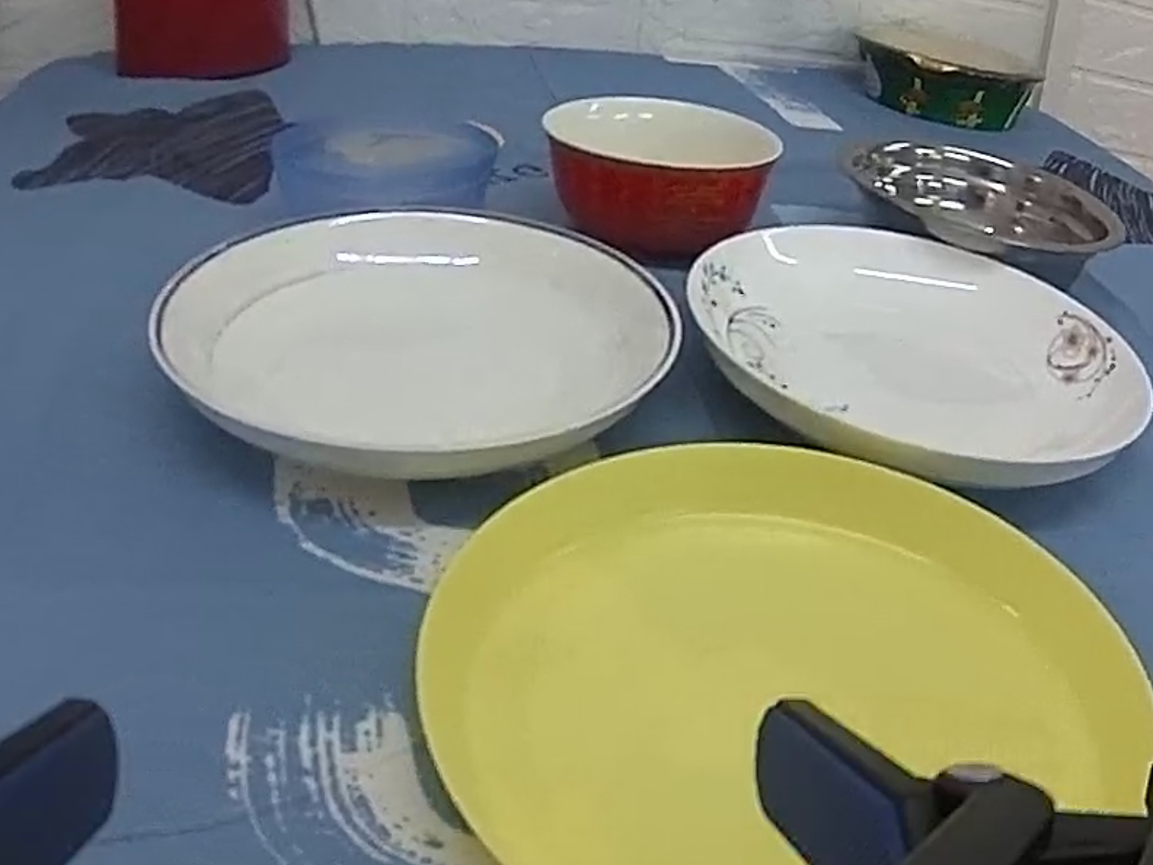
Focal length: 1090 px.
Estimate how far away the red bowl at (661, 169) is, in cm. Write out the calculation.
Physical size ~ 9.3 cm
Edge pixels: (550, 164), (763, 194)
Size in the image = sqrt((763 - 550)**2 + (194 - 164)**2) = 215 px
Distance = focal length * physical size / size in the image = 1090 * 9.3 / 215 = 47.1 cm
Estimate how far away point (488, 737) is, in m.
0.239
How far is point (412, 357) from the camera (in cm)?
37.9
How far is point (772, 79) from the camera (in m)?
0.830
